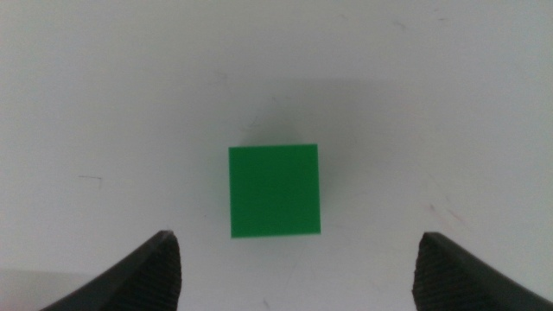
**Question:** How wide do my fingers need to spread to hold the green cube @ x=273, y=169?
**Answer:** 0.050 metres.

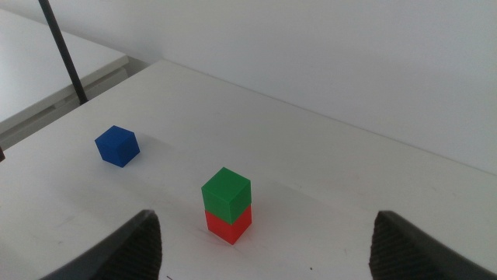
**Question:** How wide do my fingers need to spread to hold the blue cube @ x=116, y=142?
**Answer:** 0.079 metres.

